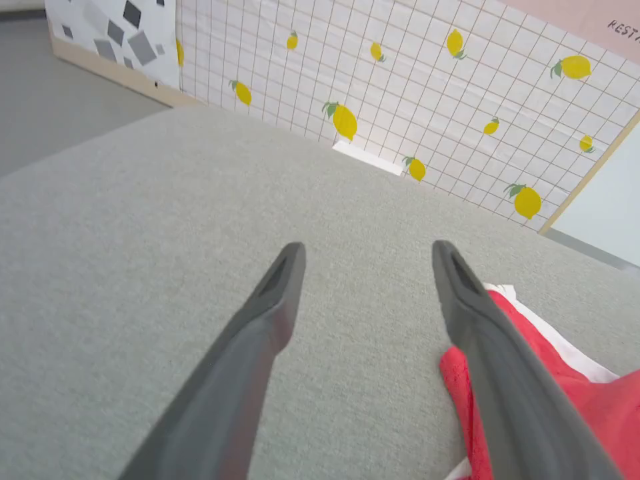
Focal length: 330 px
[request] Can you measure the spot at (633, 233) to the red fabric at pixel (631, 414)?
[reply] approx. 106.3 cm
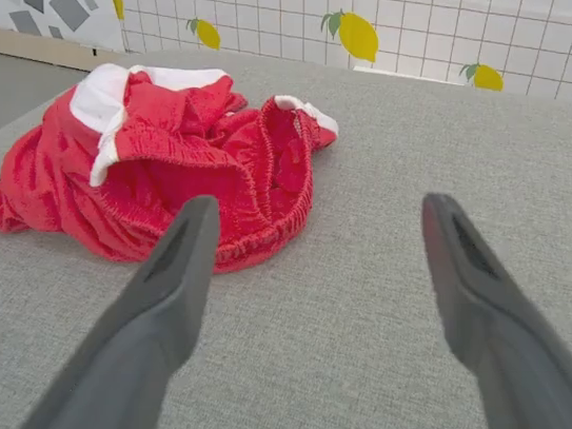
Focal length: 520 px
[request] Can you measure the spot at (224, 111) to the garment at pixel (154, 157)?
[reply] approx. 7.5 cm
